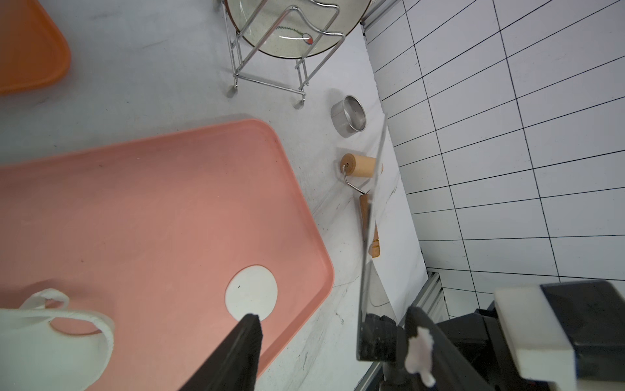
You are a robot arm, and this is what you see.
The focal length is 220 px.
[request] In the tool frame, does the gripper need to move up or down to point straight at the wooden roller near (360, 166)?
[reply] In the end effector's frame, pointing straight at the wooden roller near (360, 166) requires the gripper to move down.
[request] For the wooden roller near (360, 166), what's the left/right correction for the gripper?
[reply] Relative to the jaws, the side-to-side position of the wooden roller near (360, 166) is 7.9 cm right.
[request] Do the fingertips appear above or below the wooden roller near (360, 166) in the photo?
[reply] In the photo, the fingertips are below the wooden roller near (360, 166).
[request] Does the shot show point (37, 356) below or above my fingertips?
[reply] Point (37, 356) appears below the fingertips in the shot.
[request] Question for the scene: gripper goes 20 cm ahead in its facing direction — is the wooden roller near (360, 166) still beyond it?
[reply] yes
